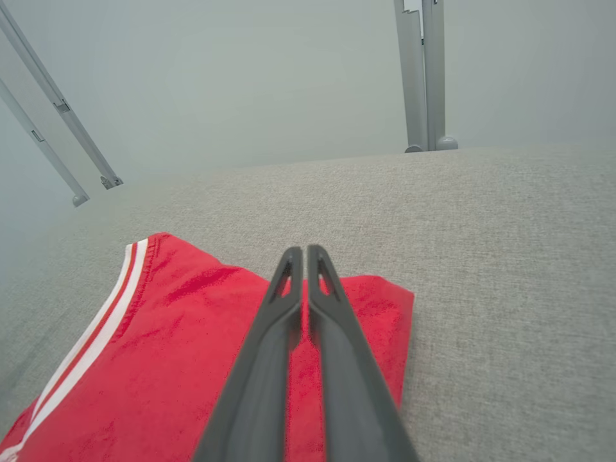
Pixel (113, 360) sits 17.7 centimetres from the camera.
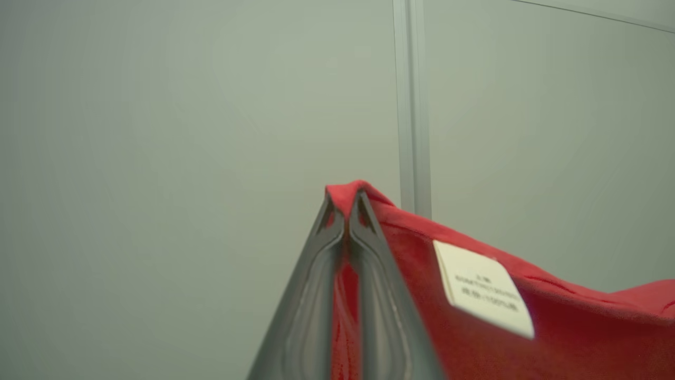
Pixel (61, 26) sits 41.2 centimetres from the camera.
